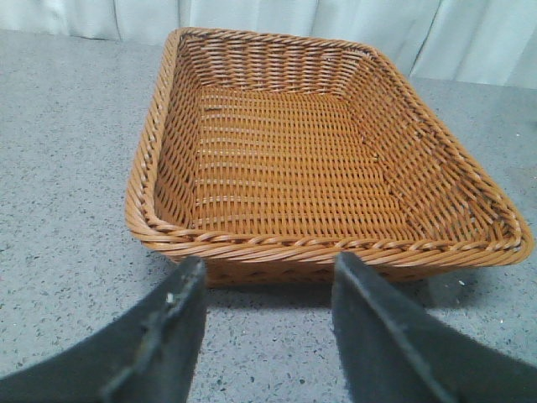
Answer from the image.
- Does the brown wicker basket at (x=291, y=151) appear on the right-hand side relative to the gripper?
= Yes.
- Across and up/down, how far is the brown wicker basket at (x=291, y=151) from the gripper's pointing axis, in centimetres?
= 3 right, 4 down
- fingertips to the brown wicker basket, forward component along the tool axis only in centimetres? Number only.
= 28
